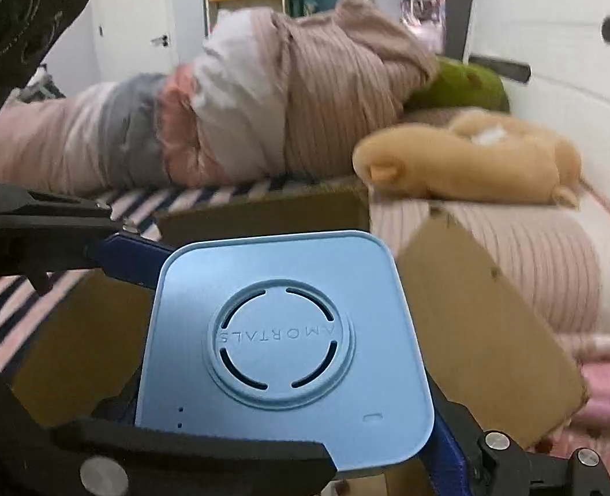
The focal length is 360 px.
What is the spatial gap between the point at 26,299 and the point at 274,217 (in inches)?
16.72

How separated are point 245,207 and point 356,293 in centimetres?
11.6

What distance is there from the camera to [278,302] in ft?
0.346

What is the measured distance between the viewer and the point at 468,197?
40.6 centimetres

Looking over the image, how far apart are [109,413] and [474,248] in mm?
167

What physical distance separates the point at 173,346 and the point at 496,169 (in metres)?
0.425

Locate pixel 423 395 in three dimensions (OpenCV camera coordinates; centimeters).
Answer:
(3.2, 3.9, 8.6)

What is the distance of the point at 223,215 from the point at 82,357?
11.3 centimetres

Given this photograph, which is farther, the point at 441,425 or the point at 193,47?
the point at 193,47

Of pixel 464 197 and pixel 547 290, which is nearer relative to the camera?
pixel 547 290

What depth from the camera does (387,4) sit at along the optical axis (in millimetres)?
2341

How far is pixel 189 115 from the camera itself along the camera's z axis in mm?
627

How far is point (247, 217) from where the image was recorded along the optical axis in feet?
0.683

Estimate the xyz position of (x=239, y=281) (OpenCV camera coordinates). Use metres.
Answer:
(-0.021, 0.011, 0.111)

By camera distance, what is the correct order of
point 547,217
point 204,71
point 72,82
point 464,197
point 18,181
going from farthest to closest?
point 72,82, point 18,181, point 204,71, point 464,197, point 547,217

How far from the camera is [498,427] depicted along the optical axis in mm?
105

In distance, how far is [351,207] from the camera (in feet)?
0.679

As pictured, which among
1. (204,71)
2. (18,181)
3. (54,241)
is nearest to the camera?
(54,241)

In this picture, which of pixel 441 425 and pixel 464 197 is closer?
pixel 441 425

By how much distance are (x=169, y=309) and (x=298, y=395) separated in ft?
0.160

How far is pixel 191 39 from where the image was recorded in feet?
8.744

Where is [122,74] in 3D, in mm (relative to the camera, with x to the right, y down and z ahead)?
(-1747, -1748, 2856)

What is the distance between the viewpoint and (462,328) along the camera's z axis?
0.147m
